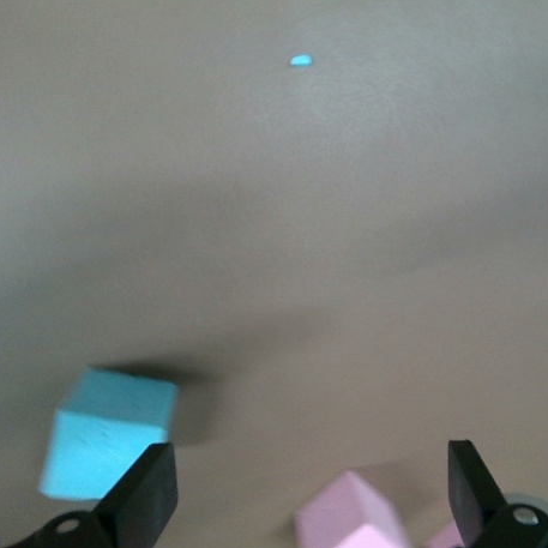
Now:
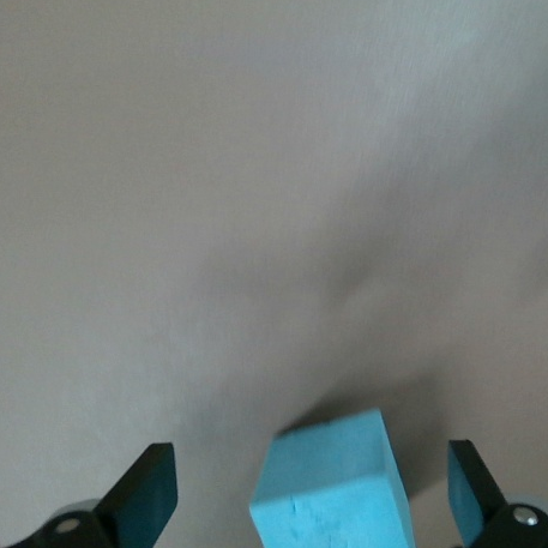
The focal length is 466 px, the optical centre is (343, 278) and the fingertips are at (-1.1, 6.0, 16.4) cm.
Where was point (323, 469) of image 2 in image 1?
[125, 408]
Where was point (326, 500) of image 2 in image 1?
[119, 429]
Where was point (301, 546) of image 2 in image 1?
[84, 449]
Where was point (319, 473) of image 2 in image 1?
[122, 409]
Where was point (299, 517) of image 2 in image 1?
[92, 431]
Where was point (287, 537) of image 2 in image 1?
[78, 441]
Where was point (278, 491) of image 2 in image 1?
[85, 409]
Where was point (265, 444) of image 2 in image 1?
[79, 369]
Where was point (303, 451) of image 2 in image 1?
[112, 389]
